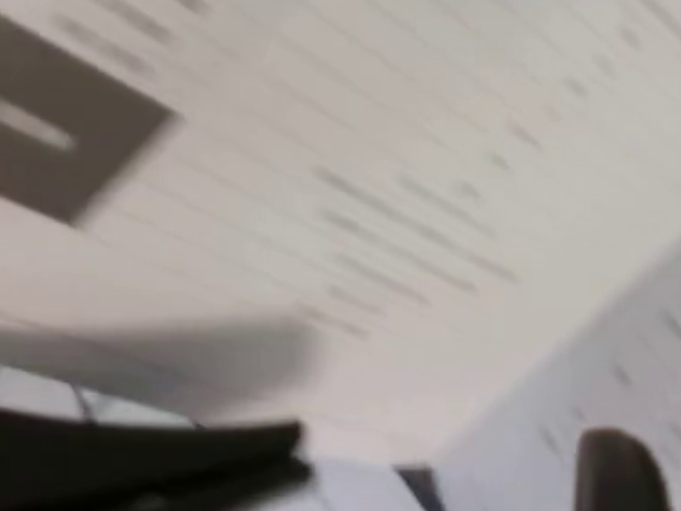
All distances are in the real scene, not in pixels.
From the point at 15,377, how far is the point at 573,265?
9.15 inches

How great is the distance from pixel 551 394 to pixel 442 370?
0.032 metres

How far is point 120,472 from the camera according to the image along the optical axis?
0.208 metres

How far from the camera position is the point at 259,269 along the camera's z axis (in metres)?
0.223

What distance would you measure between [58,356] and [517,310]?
0.111 meters

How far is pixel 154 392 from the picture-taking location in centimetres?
24.2

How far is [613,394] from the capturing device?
0.278m

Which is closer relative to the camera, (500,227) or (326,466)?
(500,227)

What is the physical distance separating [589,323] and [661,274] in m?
0.023

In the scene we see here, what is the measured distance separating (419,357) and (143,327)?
0.076 m

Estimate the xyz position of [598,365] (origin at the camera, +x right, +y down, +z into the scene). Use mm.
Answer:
(67, 28, 282)

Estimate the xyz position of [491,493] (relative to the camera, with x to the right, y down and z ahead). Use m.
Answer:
(0.040, 0.063, 0.293)

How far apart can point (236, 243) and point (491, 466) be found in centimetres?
11.7

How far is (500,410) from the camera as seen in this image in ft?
0.976

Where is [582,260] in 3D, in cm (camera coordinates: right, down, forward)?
(5.9, 0.1, 26.4)

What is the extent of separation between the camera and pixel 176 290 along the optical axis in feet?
0.719

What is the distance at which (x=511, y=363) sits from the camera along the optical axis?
28.8 cm

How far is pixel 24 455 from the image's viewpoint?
20.1 cm

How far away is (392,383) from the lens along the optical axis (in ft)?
0.901

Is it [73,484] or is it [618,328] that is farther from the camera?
[618,328]

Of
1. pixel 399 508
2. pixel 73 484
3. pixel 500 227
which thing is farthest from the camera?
pixel 399 508

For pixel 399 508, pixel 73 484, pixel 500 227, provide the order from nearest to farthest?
pixel 73 484
pixel 500 227
pixel 399 508

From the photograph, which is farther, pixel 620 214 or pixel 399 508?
pixel 399 508
